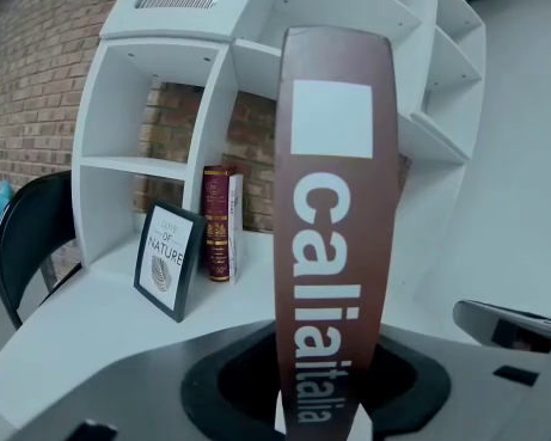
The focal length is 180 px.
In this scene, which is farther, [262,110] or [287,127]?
[262,110]

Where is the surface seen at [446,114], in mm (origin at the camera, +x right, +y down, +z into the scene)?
(591, -403, 420)

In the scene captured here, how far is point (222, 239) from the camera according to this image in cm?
42.4

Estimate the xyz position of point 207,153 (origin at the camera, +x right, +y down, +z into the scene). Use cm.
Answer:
(-14.9, -14.3, 37.9)

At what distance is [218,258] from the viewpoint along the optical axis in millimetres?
435

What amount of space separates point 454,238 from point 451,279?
0.203 metres

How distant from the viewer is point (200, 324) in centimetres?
31.8

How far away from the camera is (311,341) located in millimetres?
57

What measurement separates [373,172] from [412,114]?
447 millimetres

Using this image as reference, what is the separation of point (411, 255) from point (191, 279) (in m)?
0.711

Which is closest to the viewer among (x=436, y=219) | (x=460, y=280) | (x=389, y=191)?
(x=389, y=191)

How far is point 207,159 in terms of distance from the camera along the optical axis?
39.1 cm

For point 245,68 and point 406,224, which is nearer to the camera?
point 245,68

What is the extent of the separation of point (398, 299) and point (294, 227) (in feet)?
2.143

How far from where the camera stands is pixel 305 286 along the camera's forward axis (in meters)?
0.056

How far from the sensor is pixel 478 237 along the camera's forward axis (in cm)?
48.5

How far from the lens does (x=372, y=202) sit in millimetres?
50

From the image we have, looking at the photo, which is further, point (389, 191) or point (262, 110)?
point (262, 110)

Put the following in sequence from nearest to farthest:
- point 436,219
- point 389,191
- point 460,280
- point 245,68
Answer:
point 389,191
point 245,68
point 436,219
point 460,280

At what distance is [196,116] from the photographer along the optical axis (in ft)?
1.853

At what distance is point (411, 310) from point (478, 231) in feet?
1.703

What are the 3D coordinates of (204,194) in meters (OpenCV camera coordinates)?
(-0.155, -0.058, 0.395)

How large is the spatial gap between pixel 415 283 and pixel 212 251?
0.662 metres
